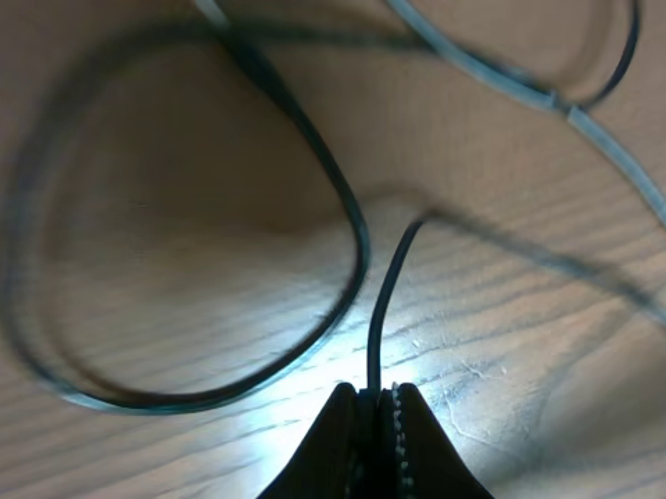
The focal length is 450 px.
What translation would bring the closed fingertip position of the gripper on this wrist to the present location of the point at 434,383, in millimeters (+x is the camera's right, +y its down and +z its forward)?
(30, 17, 73)

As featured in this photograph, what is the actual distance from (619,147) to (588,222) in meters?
0.032

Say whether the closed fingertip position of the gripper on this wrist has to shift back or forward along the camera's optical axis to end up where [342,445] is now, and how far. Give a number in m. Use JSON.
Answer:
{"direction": "back", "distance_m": 0.027}

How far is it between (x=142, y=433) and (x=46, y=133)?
4.00 inches

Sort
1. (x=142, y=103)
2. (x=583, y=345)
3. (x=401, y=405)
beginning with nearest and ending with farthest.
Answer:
1. (x=401, y=405)
2. (x=142, y=103)
3. (x=583, y=345)

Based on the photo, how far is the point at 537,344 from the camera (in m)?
0.171

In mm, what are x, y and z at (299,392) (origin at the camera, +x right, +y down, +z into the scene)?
(-12, 51, 163)

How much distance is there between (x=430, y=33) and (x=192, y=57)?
80 millimetres

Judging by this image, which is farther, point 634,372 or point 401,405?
point 634,372

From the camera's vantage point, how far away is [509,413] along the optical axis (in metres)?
0.173

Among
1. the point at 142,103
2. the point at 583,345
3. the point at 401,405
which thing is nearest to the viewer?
the point at 401,405

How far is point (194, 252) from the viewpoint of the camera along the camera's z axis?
0.154 metres

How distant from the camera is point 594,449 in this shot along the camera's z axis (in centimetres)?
17.9

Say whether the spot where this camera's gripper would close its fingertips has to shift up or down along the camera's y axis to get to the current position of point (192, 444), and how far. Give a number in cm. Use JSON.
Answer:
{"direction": "down", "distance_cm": 3.4}

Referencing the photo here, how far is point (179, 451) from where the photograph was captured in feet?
0.529

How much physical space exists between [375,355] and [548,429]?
81 millimetres

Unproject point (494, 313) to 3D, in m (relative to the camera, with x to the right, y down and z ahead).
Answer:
(0.062, 0.025, 0.168)

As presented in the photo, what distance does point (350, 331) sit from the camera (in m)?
0.163

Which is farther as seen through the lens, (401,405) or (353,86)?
(353,86)

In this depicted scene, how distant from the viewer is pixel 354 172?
0.514ft

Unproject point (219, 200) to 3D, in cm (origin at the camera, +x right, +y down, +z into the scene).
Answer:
(-3.7, -1.6, 15.3)

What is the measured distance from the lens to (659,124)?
166 millimetres

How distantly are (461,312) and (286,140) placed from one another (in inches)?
3.49

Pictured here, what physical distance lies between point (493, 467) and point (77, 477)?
0.151 metres

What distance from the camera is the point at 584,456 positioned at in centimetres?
17.9

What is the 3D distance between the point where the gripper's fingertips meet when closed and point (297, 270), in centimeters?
7.2

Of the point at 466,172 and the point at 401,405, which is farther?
the point at 466,172
